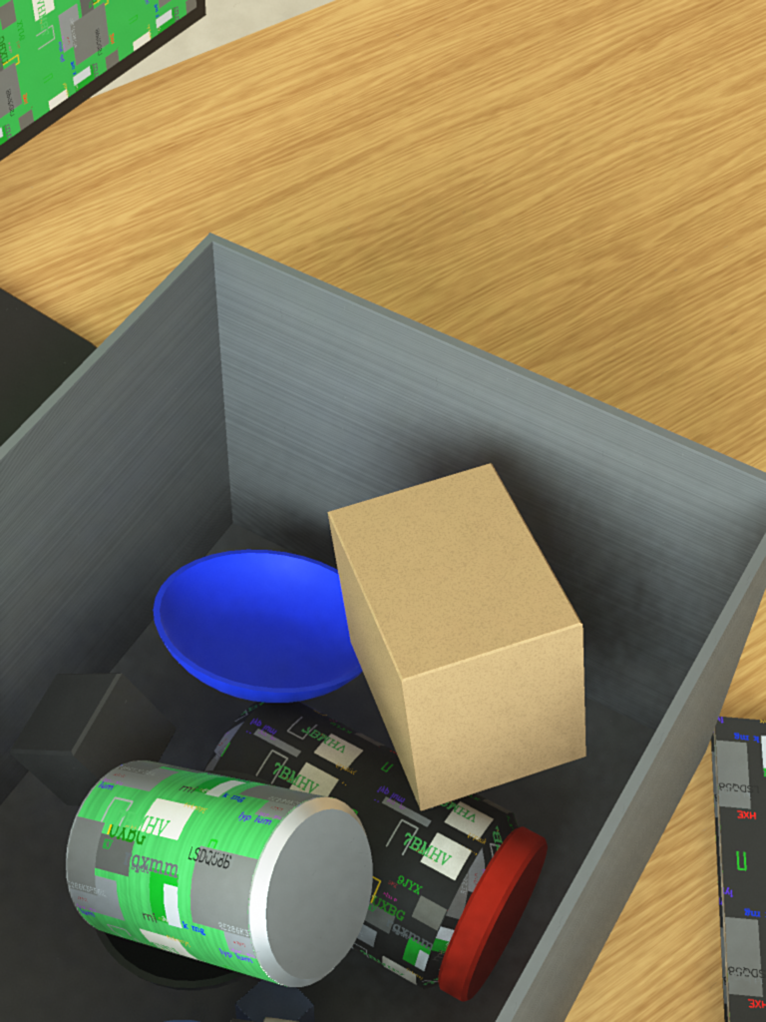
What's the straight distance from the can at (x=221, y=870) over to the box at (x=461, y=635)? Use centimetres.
13.2 cm
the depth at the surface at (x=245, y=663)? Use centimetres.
78.6 cm
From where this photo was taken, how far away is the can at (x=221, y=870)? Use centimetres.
61.8 cm
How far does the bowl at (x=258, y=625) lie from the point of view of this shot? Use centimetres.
81.3 cm
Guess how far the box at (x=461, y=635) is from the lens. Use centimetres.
65.1 cm
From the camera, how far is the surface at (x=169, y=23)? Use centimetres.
101.4 cm
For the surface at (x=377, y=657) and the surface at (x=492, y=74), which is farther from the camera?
the surface at (x=492, y=74)
